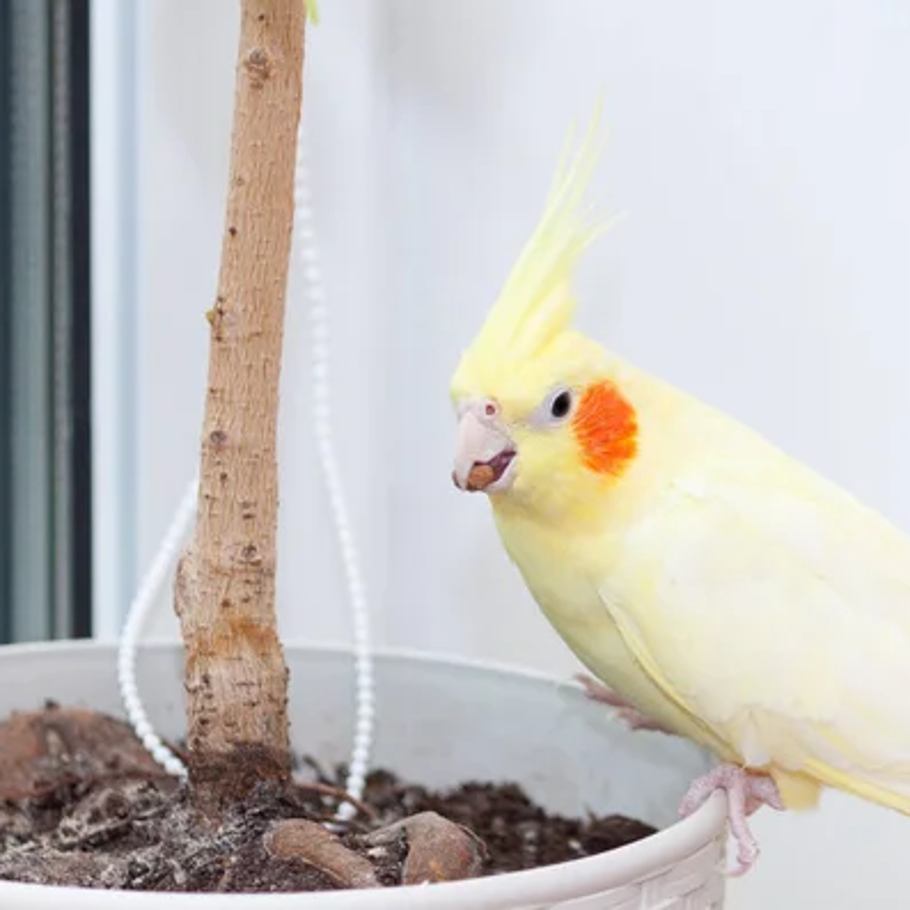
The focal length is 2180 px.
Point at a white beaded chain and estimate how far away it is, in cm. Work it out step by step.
Position in the image: (338, 521)
Endpoints: (186, 778), (301, 136)
Size in pixels = √((301 − 186)² + (778 − 136)²) = 652 px
Actual size ≈ 14.0 cm
Depth = focal length × actual size / size in pixels = 2180 × 14.0 / 652 = 46.8 cm
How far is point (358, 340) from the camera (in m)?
0.601
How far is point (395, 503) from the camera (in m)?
0.618
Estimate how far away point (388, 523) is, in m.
0.621
